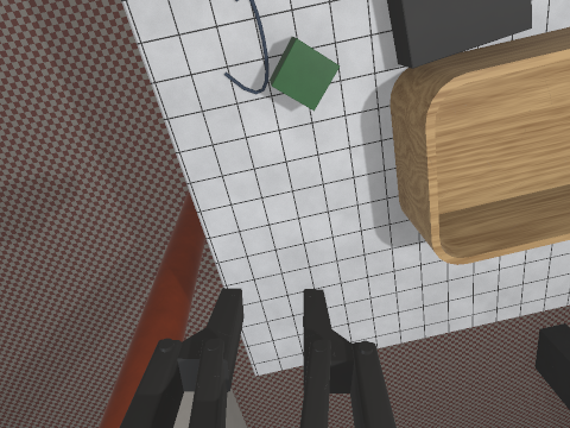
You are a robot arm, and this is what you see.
The distance from the camera to point x=11, y=130 is 46.9 in.
Along the camera's viewing axis, the bin at x=540, y=137 is 15.8 in out.
Out of the block at x=303, y=74 and point x=19, y=177, the one further from the camera is point x=19, y=177.
In this image, the depth of point x=512, y=85 is roughly 14.7 in.
Compared with point x=229, y=32, point x=2, y=199 is farther from the lens by 37.2 in.
Point x=384, y=246 sits 17.8 in from the camera.
Relative to the camera, point x=450, y=338 sits at a depth of 67.7 in.
